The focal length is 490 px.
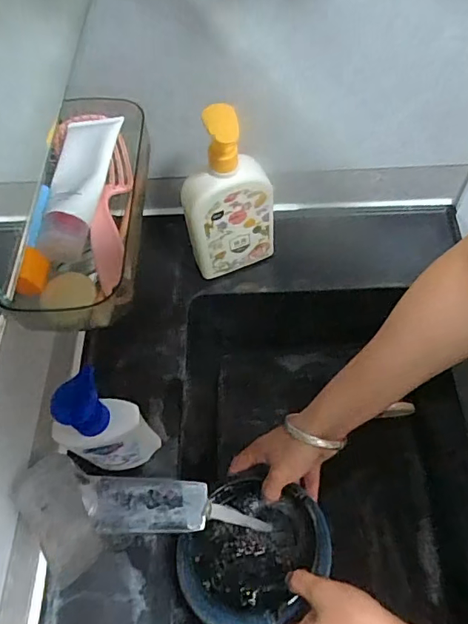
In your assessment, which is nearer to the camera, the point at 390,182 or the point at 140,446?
the point at 140,446

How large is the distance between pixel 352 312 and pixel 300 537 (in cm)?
29.3

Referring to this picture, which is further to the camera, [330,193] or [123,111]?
[330,193]

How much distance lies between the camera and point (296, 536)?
48.4 centimetres

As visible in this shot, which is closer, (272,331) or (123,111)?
(123,111)

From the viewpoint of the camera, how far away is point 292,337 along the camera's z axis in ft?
2.250

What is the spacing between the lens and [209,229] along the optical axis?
1.838 ft

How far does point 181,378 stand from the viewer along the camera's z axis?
58.0 centimetres

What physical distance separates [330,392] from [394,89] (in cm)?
33.8

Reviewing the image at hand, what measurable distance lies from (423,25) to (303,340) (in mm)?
406

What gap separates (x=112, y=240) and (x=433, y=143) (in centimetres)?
40.6

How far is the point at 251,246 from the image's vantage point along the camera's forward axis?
0.616 metres

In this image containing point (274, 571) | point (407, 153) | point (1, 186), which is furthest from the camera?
point (1, 186)

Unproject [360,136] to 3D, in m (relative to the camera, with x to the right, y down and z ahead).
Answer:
(0.156, -0.215, 0.577)

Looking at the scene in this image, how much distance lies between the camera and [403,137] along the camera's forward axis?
0.577m

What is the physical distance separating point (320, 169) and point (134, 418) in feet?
1.263

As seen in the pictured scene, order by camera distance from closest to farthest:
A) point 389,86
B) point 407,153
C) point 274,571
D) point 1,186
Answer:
point 274,571, point 389,86, point 407,153, point 1,186

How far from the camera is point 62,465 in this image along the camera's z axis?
392 mm

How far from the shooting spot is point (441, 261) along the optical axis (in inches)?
16.61

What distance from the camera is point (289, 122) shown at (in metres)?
0.560

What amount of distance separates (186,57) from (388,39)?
20.1 centimetres

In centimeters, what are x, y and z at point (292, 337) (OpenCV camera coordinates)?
(8.5, 3.3, 68.5)

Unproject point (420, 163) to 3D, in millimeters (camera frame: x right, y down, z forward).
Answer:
(247, -196, 615)
